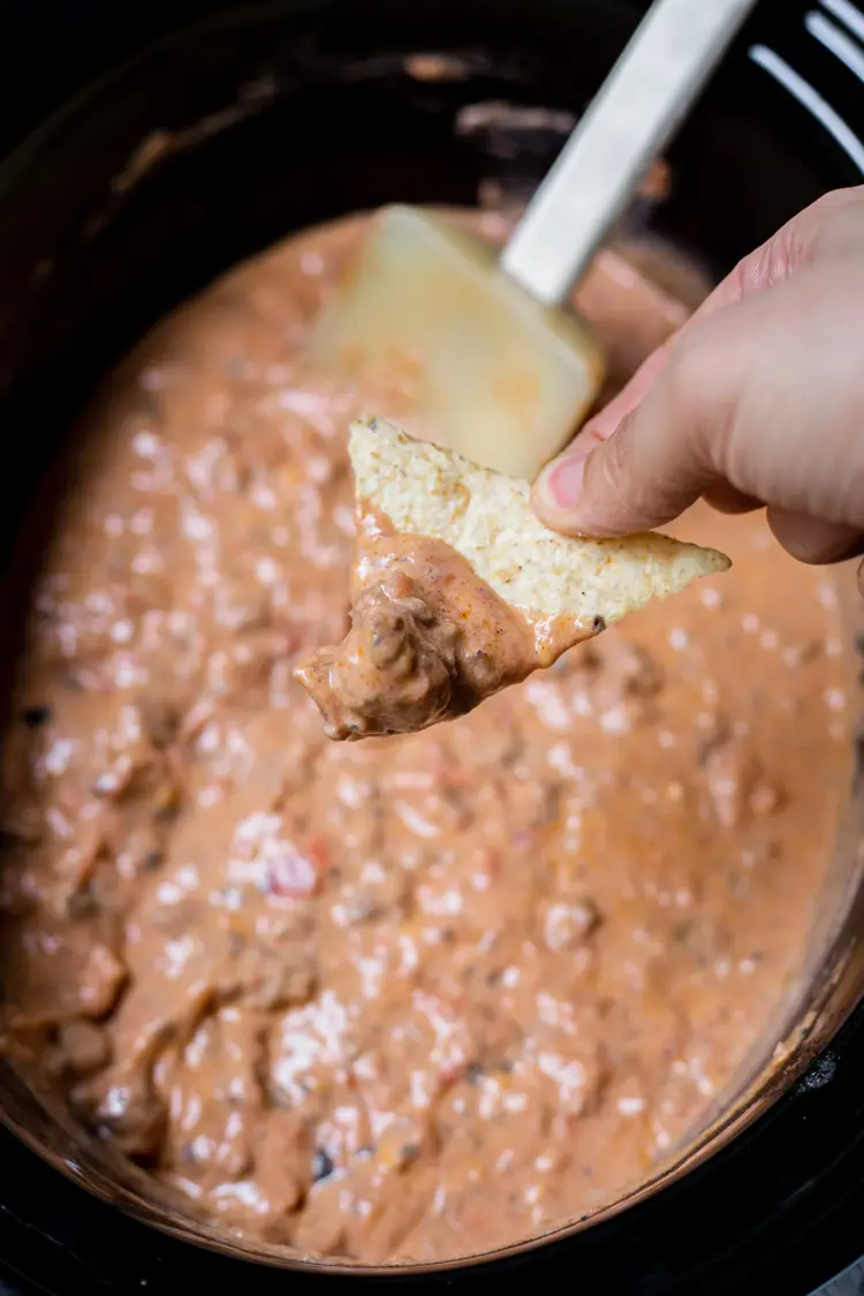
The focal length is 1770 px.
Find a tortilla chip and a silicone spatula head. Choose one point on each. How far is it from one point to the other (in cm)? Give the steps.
Tortilla chip: at (514, 532), depth ≈ 28.9 cm
Silicone spatula head: at (460, 343), depth ≈ 38.7 cm
Difference across the image ≈ 4.8 cm
Depth difference = 38.7 - 28.9 = 9.8 cm
Straight-line distance = √(difference across the image² + depth difference²) = √(4.8² + 9.8²) = 10.9 cm
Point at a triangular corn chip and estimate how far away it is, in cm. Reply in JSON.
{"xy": [467, 586], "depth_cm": 28.2}
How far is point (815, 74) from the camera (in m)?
0.359
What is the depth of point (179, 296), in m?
0.422
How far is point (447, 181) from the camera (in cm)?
43.4
